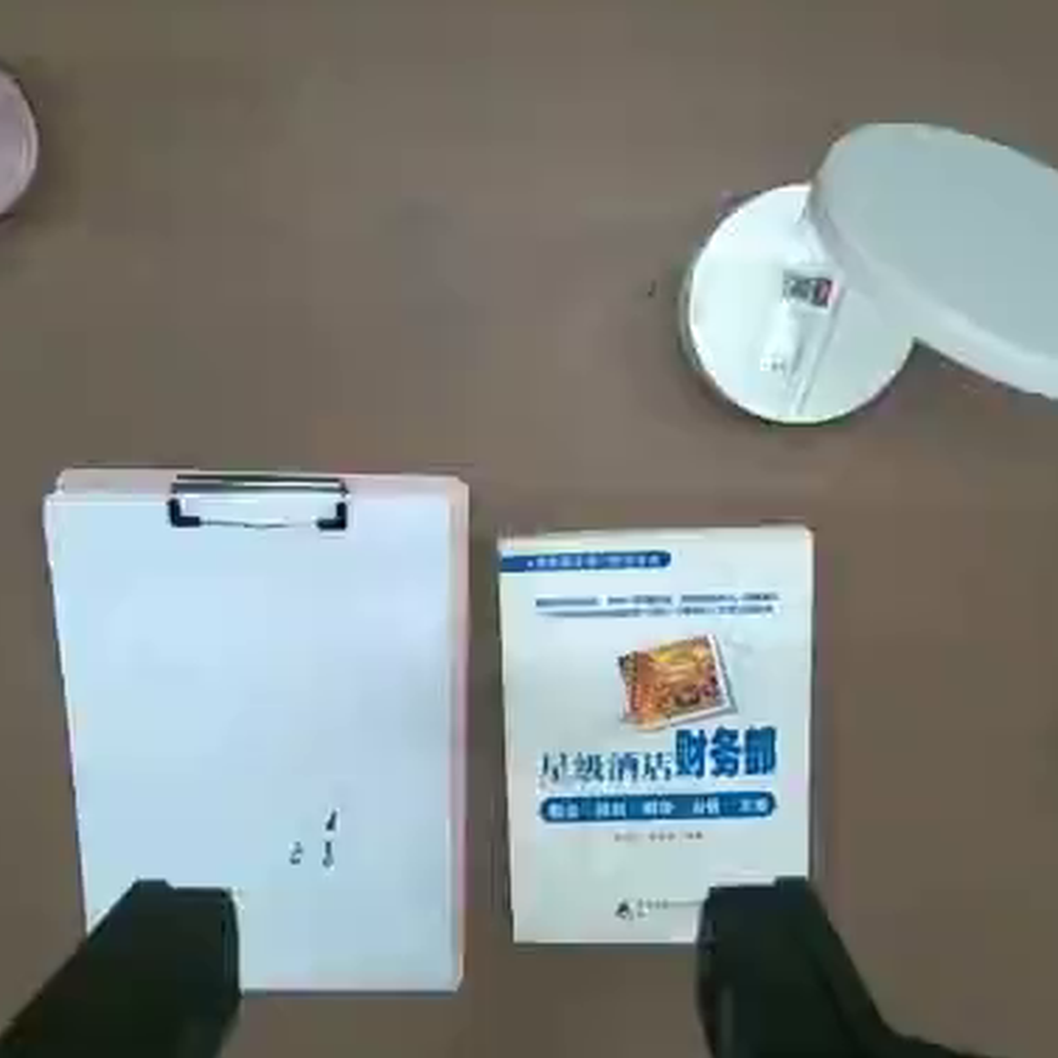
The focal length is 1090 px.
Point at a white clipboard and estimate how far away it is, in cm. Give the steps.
Pixel: (259, 627)
Opposite edges: (69, 728), (461, 732)
Size in the image = sqrt((461 - 69)^2 + (732 - 728)^2) = 392 px
Real size: about 22.2 cm
Distance from the camera = focal length * real size / size in the image = 1090 * 22.2 / 392 = 61.7 cm
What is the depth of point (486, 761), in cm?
62.1
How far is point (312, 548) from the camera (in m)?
0.59
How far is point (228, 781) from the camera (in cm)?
61.9
